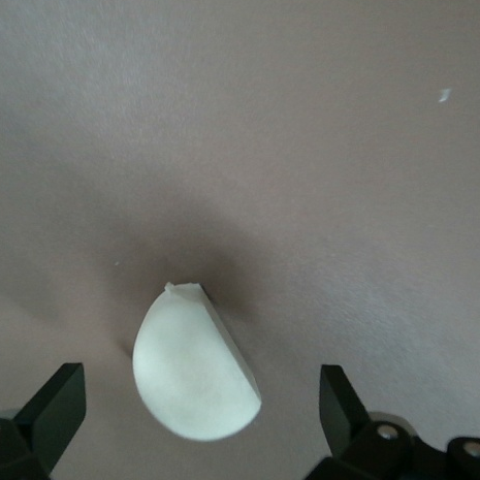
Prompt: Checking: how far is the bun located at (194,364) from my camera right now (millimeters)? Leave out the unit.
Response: 165

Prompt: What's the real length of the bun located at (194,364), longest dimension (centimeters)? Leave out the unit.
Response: 6.5

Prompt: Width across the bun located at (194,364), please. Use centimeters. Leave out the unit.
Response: 4.5

